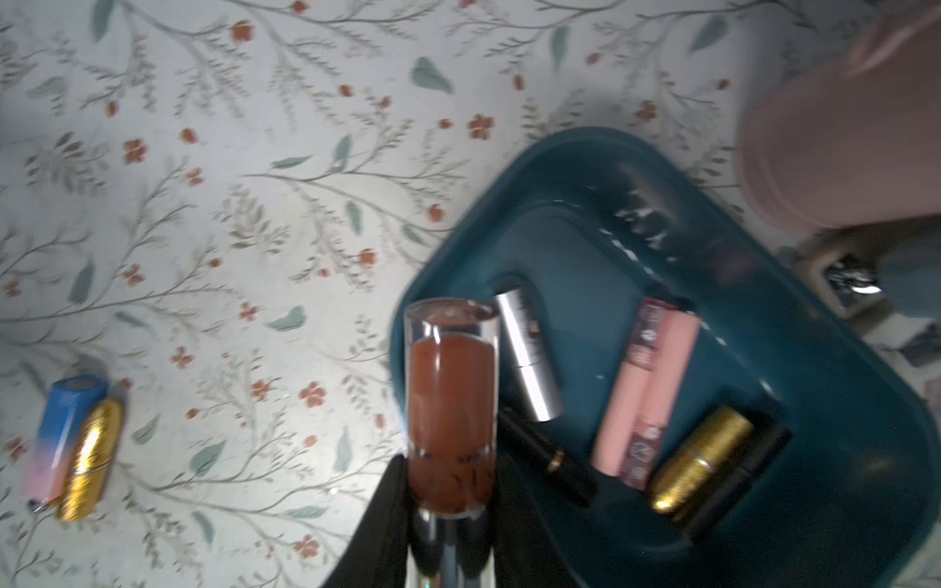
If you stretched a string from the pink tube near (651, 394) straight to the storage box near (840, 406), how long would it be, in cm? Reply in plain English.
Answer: From the pink tube near (651, 394) to the storage box near (840, 406) it is 9.1 centimeters.
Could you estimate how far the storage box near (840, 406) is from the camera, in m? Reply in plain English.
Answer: From the viewpoint of this photo, the storage box near (840, 406) is 0.177 meters away.
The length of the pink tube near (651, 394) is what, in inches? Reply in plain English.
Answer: The physical length of the pink tube near (651, 394) comes to roughly 4.0 inches.
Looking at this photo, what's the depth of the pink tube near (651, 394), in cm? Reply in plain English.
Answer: In camera coordinates, the pink tube near (651, 394) has a depth of 19.9 centimeters.
